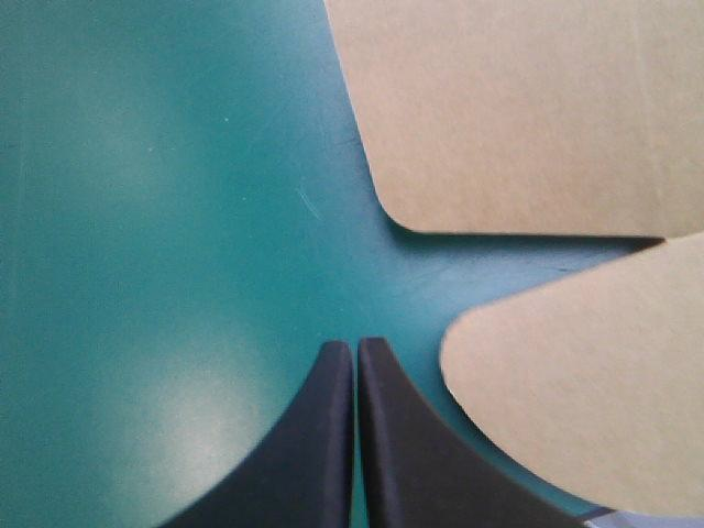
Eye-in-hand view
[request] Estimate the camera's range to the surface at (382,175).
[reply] Approx. 22.3 centimeters
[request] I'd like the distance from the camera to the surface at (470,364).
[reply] Approx. 20.8 centimeters
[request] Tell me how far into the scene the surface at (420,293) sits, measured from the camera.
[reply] Approx. 22.5 centimeters
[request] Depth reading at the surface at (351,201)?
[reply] Approx. 23.7 centimeters
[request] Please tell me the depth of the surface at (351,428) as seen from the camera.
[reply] Approx. 9.6 centimeters
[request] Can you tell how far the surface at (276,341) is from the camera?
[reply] Approx. 23.0 centimeters
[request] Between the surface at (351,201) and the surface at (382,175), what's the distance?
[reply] Approx. 2.1 centimeters
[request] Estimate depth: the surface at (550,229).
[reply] Approx. 21.4 centimeters
